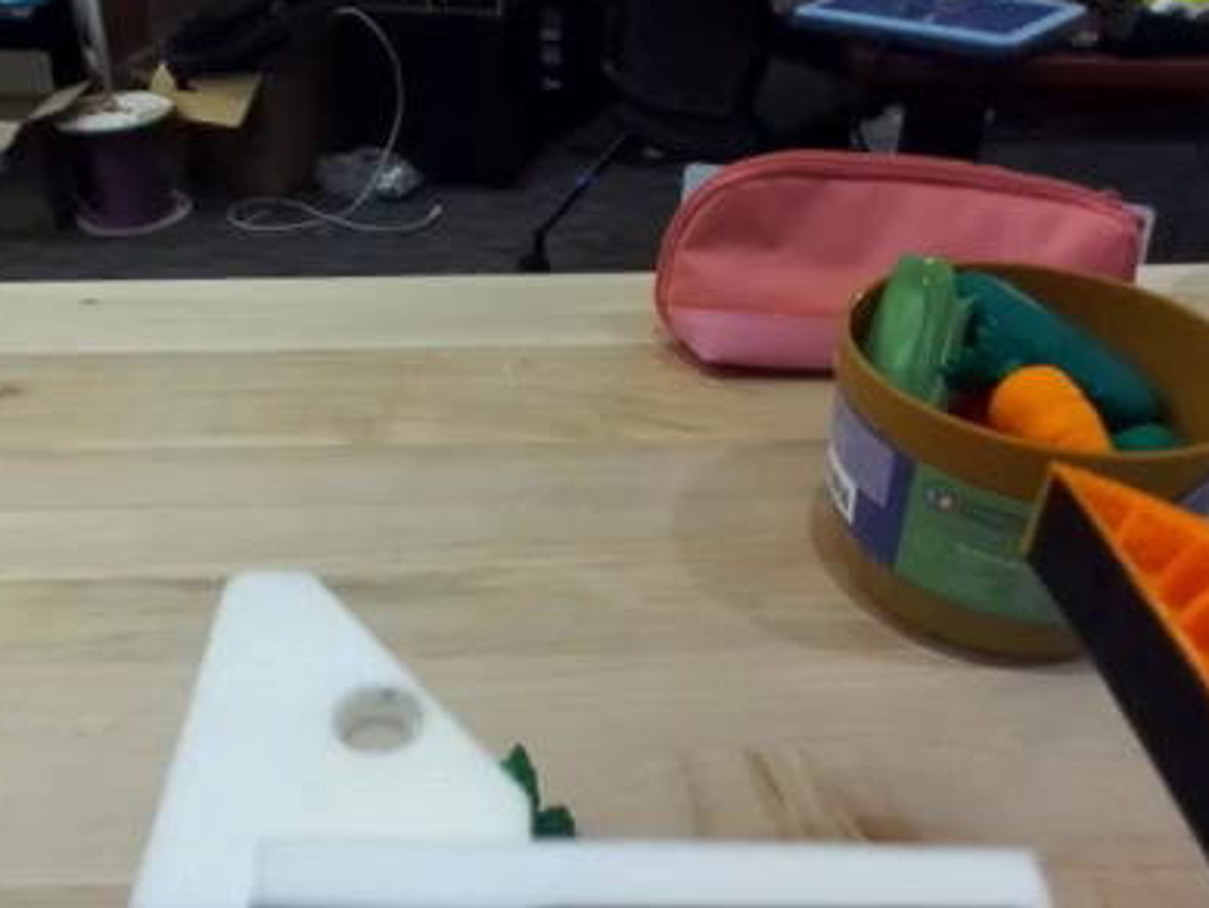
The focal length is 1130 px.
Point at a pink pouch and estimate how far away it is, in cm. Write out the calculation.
Pixel: (797, 225)
Edge pixels: (660, 259), (1139, 259)
Size in the image = 1139 − 660 = 479 px
True size ≈ 23.1 cm
Depth = focal length × true size / size in the image = 1130 × 23.1 / 479 = 54.5 cm
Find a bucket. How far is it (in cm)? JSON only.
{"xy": [937, 483], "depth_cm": 37.0}
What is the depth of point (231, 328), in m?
0.620
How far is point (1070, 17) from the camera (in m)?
1.395
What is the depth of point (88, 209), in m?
3.016
